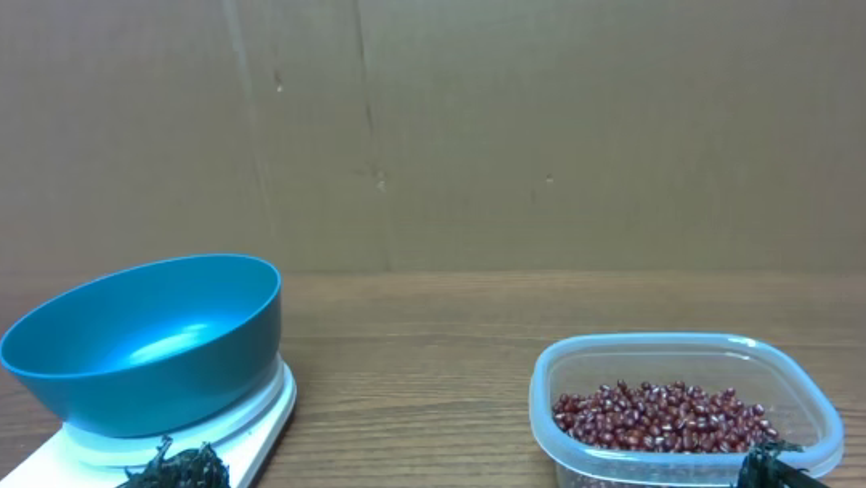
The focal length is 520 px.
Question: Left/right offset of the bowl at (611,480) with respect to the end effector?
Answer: 60 millimeters right.

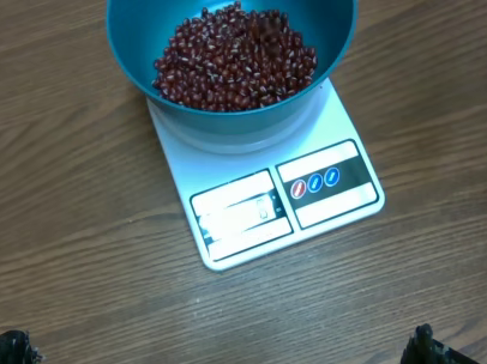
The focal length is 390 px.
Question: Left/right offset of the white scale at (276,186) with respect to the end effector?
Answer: 42 millimeters right.

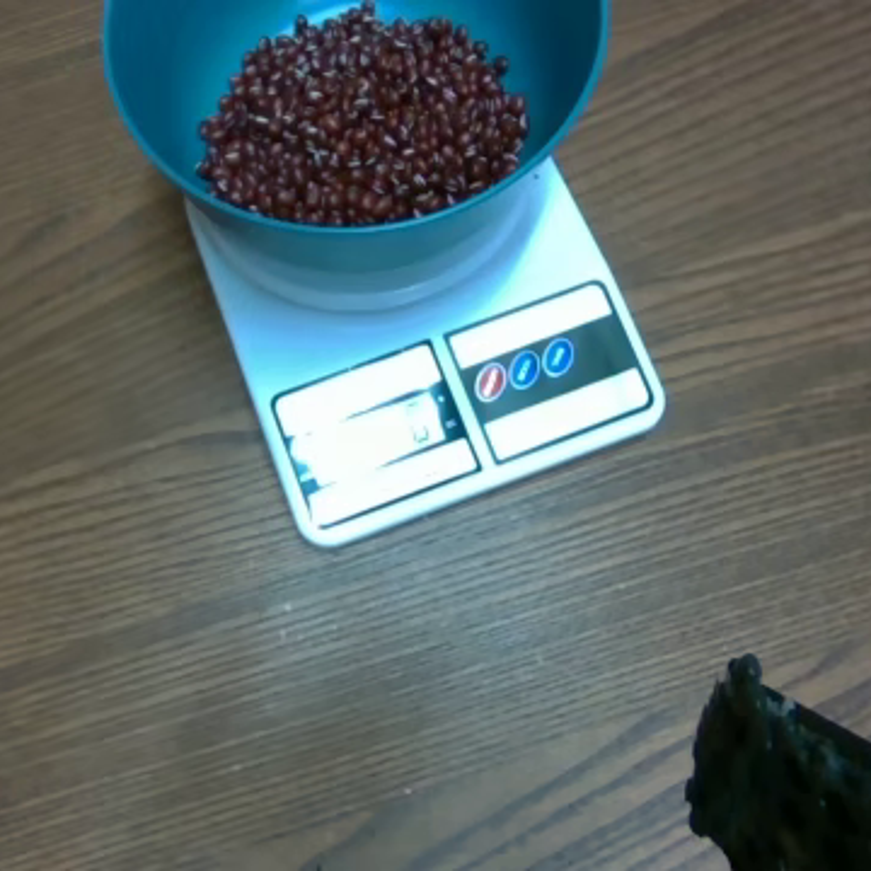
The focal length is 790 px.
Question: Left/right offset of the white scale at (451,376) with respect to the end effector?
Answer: 44 millimeters right.

